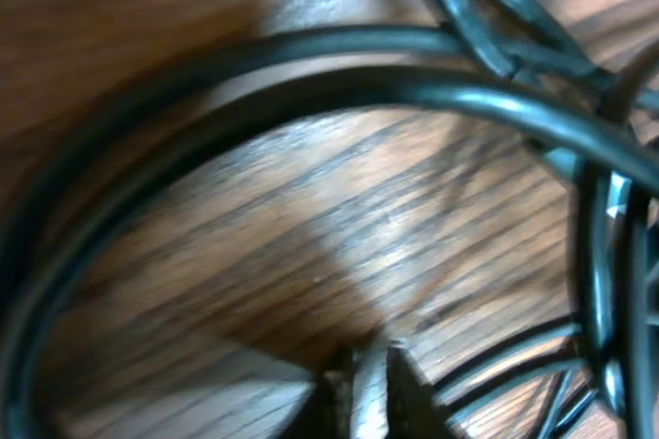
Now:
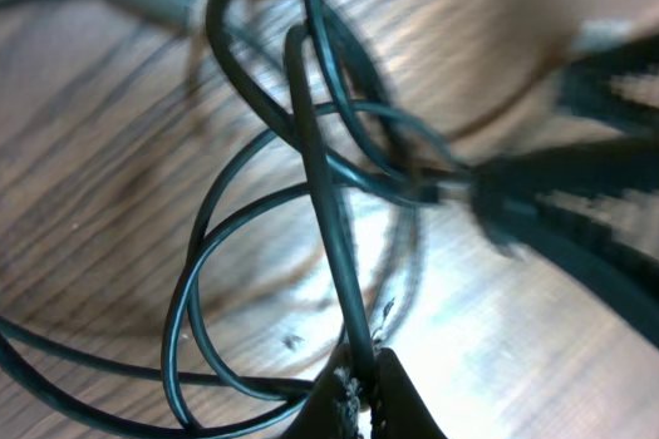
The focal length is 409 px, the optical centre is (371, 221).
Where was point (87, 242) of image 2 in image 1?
[316, 306]
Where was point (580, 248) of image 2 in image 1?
moved
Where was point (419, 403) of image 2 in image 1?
on the gripper
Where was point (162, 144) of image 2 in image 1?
[484, 177]
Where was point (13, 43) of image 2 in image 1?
out of view
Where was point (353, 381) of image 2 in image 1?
on the gripper
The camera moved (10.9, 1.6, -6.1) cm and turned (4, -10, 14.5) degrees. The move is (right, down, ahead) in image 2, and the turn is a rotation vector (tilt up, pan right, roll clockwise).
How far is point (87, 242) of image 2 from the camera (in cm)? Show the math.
Same point in image 1: (316, 306)
Lens distortion: small
With the camera's turn undone = (316, 306) rotated by (-4, 10, -14.5) degrees = (414, 338)
Parallax in x = 414 − 87 = 327 px
Pixels from centre = 414 − 371 = 43 px
Depth = (focal length × move right − pixels from centre × move ahead) / parallax = (409 × 10.9 − 43 × (-6.1)) / 327 = (4458.1 − (-262.3)) / 327 = 4720.4 / 327 = 14.4 cm
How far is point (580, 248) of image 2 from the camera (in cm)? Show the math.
Same point in image 1: it moved, so can't triangulate
Depth ≈ 9.6 cm
